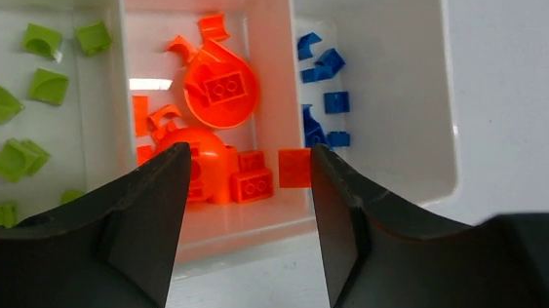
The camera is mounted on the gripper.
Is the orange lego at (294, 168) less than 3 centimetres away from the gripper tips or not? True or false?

True

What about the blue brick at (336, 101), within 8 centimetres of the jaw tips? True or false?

False

